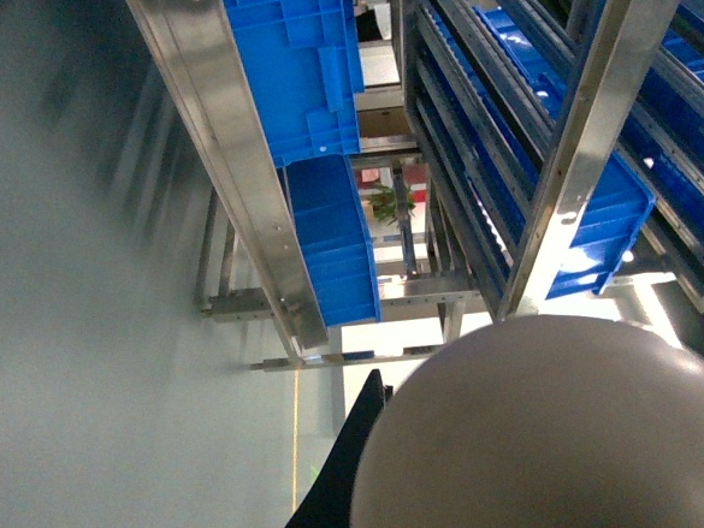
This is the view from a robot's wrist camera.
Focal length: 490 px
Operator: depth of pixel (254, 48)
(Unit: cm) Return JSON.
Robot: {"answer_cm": 64.1}
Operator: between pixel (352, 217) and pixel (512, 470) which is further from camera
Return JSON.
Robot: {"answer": "pixel (352, 217)"}
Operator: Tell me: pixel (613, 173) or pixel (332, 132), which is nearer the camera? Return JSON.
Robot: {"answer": "pixel (332, 132)"}
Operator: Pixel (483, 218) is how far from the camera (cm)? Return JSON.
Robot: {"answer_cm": 137.9}
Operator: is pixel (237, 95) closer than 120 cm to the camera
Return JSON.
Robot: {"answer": true}
